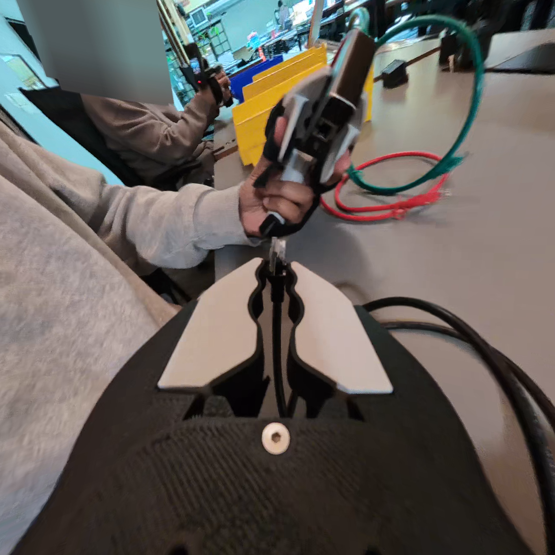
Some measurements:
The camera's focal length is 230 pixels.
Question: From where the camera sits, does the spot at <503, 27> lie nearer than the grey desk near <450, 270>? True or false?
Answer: false

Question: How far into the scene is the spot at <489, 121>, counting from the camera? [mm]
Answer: Maybe 336 millimeters.

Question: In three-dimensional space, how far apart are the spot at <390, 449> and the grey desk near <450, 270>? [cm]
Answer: I get 21.1 centimeters.

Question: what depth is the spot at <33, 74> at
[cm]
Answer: Depth: 320.2 centimeters.

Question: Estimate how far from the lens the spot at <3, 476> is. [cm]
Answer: The spot at <3, 476> sits about 14.8 centimeters away.

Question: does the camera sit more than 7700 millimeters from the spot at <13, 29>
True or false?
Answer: false

